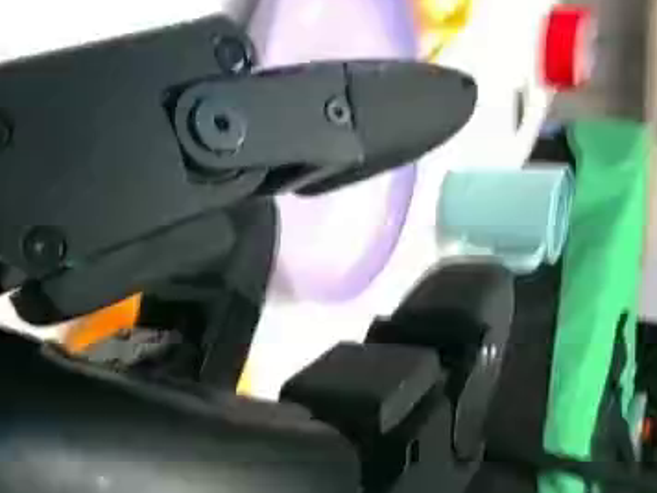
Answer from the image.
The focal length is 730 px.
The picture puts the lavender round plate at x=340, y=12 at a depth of 39cm.
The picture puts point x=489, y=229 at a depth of 58cm.
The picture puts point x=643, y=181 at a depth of 115cm.
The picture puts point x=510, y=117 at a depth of 76cm.
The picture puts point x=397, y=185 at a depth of 46cm.
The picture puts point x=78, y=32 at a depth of 24cm.
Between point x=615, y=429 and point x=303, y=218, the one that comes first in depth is point x=303, y=218.
